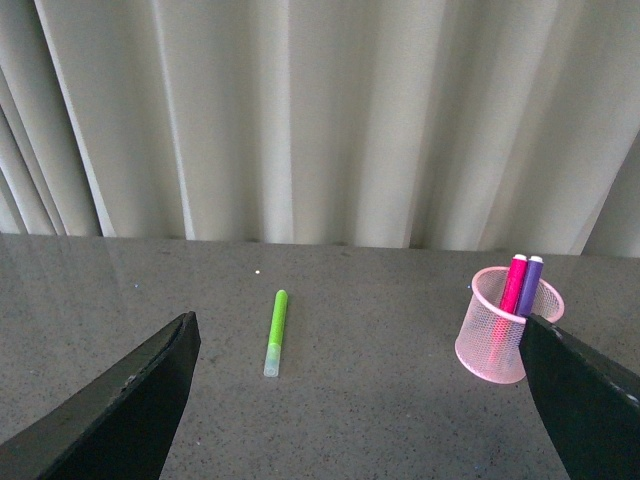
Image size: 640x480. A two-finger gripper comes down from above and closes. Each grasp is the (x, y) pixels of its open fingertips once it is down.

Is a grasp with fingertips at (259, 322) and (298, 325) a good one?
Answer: Yes

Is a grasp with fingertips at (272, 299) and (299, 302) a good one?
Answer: No

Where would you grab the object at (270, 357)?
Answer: [[263, 328], [293, 329]]

